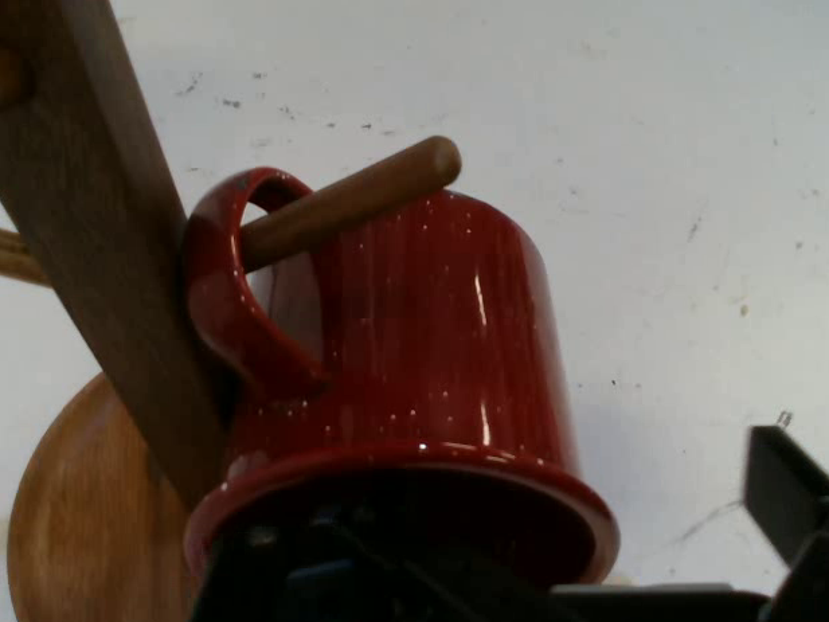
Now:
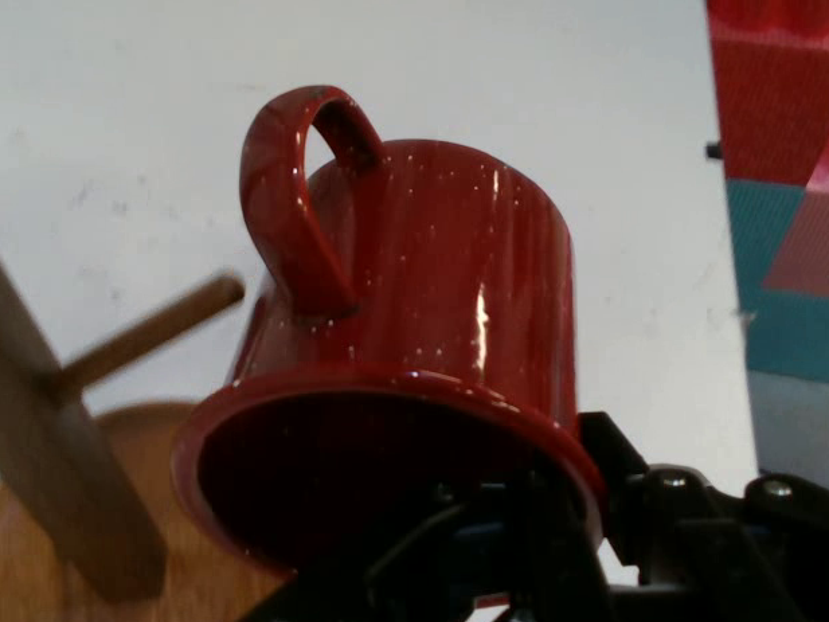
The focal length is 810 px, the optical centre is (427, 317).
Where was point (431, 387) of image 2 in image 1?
moved
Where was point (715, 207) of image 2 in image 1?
out of view
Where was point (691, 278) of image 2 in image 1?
out of view
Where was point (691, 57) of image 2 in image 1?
out of view
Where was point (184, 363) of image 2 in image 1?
hidden
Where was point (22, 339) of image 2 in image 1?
[154, 183]
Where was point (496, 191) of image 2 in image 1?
moved
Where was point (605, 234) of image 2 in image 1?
[790, 172]
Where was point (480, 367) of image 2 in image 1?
moved
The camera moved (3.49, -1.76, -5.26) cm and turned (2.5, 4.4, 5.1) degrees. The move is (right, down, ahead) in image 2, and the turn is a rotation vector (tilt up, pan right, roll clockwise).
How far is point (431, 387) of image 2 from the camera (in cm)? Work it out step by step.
Same point in image 1: it moved, so can't triangulate
Estimated depth ≈ 13.3 cm
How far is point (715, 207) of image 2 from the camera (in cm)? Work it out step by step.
Same point in image 1: out of view, so can't triangulate
Estimated depth ≈ 45.4 cm
